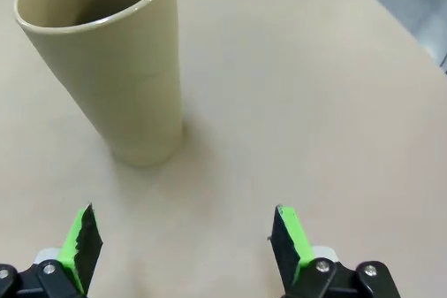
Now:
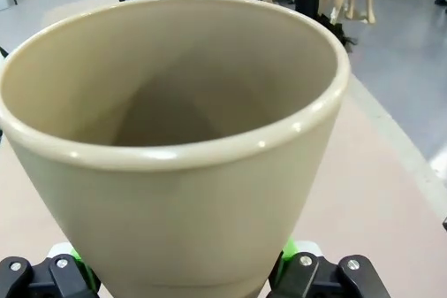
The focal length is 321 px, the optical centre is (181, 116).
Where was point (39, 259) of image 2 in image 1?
out of view
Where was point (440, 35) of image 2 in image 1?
out of view
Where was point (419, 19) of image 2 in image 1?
out of view
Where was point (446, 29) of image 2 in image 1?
out of view
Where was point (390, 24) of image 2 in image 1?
out of view
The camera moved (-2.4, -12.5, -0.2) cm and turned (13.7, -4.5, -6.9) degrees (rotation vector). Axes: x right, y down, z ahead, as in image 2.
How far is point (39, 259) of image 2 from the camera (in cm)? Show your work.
In image 1: out of view, so can't triangulate
Depth by eye ~ 33.1 cm
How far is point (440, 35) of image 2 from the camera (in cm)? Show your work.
In image 1: out of view, so can't triangulate
Depth by eye ~ 225.8 cm
